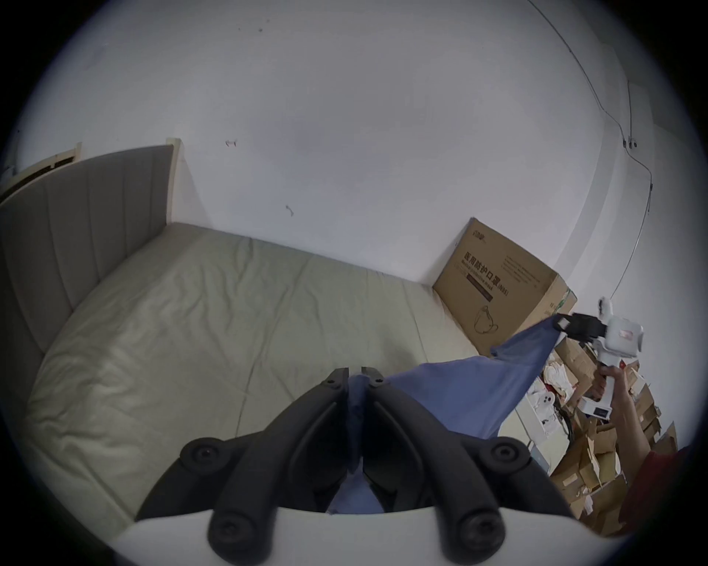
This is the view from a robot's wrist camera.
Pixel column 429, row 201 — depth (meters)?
Somewhere near 0.956 m.
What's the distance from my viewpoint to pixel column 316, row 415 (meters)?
0.068 m from the camera.
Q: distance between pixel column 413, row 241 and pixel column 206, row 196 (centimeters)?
About 103.7 cm, straight-line.
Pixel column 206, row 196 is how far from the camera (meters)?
The camera is 0.725 m from pixel column 206, row 196.
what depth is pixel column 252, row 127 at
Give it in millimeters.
620 mm or so.
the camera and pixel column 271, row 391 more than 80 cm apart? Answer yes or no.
no
